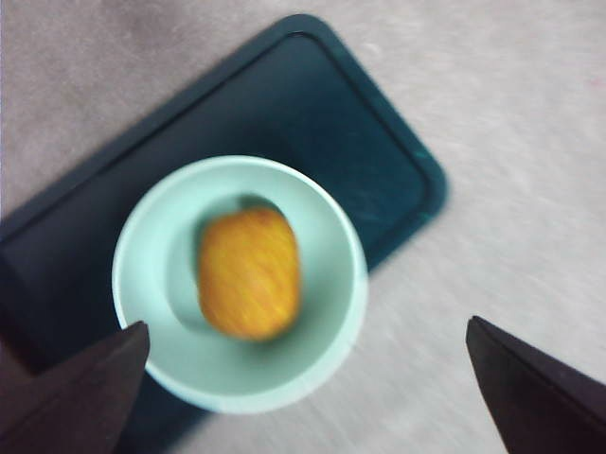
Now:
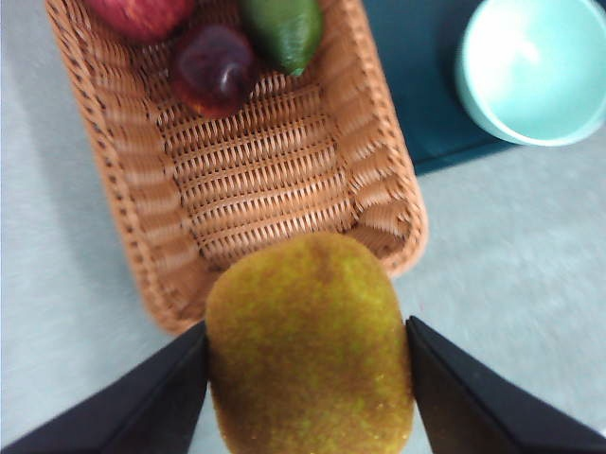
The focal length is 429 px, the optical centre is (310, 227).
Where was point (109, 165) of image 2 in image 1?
out of view
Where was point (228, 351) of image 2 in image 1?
moved
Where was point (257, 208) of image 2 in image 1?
out of view
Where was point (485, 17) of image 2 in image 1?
[151, 227]
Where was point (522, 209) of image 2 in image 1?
[335, 405]
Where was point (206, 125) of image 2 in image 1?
out of view
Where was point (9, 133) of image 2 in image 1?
out of view
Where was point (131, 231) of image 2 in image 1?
out of view
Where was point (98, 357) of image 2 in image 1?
out of view
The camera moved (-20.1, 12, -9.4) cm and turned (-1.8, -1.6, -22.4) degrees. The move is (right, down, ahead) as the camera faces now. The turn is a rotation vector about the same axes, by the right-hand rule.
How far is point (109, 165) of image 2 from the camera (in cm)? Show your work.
Match in image 1: out of view, so can't triangulate
Depth: about 28.3 cm
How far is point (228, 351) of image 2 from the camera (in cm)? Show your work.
Match in image 1: it moved, so can't triangulate
Depth: about 11.2 cm
